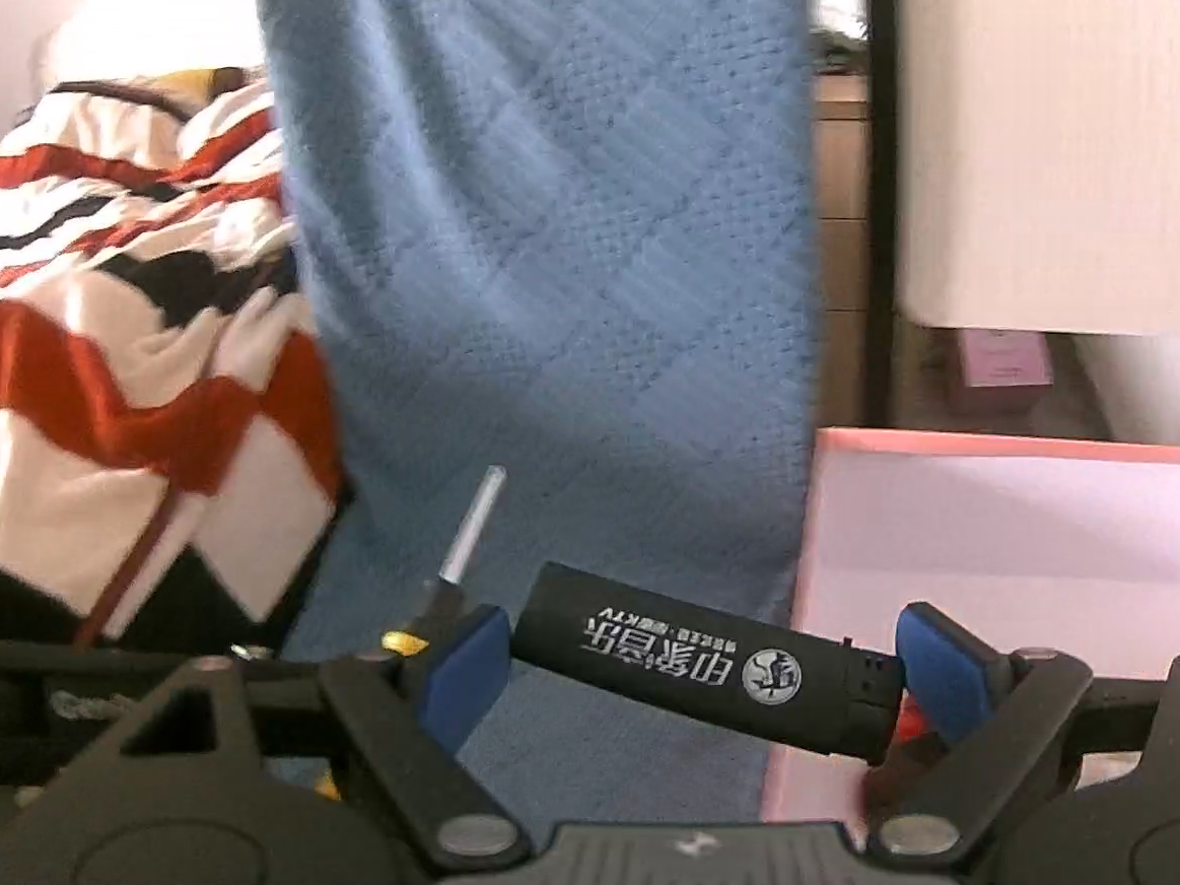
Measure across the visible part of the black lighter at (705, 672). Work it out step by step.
Real size ≈ 1.8 cm
Edge pixels: (693, 718), (722, 612)
Size in the image = √((722 - 693)² + (718 - 612)²) = 110 px
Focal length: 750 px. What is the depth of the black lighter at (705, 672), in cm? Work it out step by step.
Depth = focal length × real size / size in the image = 750 × 1.8 / 110 = 12.3 cm
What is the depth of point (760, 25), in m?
0.321
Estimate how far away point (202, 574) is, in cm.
40.4
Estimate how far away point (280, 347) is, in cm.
48.4
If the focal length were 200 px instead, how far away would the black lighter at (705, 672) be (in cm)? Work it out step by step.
Depth = focal length × real size / size in the image = 200 × 1.8 / 110 = 3.3 cm
